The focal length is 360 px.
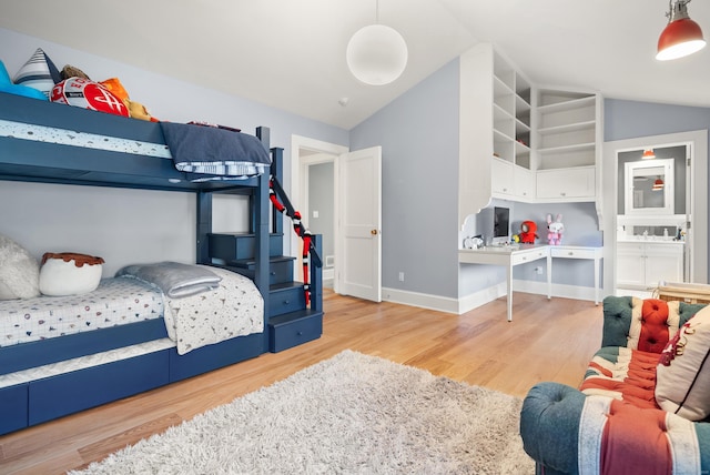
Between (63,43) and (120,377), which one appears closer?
(120,377)

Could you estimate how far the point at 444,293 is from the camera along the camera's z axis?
421cm

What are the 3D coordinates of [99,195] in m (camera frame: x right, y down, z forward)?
(-1.98, -0.32, 2.82)

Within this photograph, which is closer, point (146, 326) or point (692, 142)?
point (146, 326)

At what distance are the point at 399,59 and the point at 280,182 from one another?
5.48 feet

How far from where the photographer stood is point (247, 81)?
3.52 m

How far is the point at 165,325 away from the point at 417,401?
1.63m

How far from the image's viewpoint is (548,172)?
4.88m

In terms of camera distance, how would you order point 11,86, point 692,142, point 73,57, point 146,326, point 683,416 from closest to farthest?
point 683,416 → point 11,86 → point 146,326 → point 73,57 → point 692,142

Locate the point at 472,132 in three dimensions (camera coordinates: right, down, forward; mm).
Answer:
(1278, -1145, 3982)

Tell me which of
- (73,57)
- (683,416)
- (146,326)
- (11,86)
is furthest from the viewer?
(73,57)

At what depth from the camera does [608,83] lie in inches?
159

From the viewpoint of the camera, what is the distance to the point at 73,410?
6.39 ft

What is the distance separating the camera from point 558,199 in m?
4.80

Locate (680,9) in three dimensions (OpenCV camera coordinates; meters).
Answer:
(1.67, -1.17, 1.87)

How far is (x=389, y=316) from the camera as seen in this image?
3979mm

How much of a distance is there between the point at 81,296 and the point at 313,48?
272cm

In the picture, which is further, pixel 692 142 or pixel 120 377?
pixel 692 142

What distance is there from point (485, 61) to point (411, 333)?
293 centimetres

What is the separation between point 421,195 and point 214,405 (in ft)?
10.5

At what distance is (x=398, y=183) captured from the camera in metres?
4.63

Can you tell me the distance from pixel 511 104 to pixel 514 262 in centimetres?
198

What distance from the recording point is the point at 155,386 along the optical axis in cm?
224
